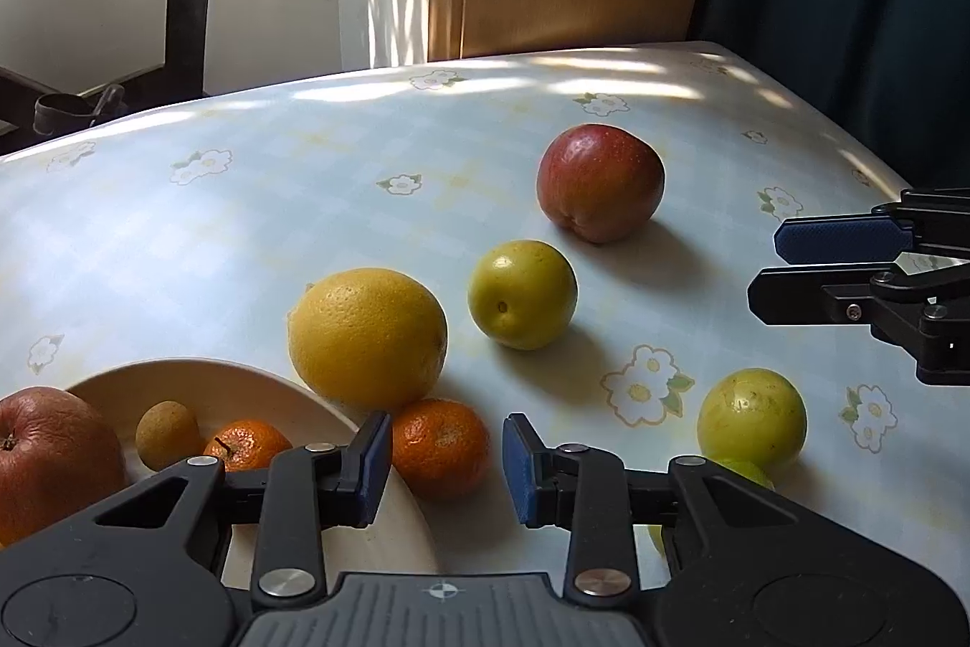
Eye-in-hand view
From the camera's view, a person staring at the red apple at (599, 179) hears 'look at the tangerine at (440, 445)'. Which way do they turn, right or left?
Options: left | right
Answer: left
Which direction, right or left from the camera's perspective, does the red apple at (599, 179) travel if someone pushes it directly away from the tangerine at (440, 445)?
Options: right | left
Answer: right
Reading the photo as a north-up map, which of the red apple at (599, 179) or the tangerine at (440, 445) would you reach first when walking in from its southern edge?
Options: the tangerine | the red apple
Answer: the tangerine
